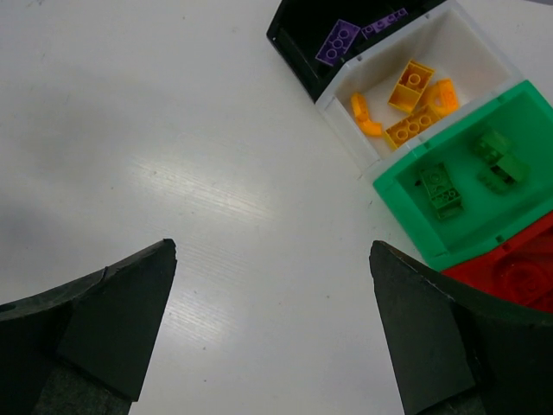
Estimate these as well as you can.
the camera and the spot at (158, 376) less than 7.3 in apart? no
What's the spatial distance between the spot at (365, 166) and the spot at (129, 251) in inches? 13
Tell me if the spot at (327, 31) is nearer to the camera than 8.9 in. no
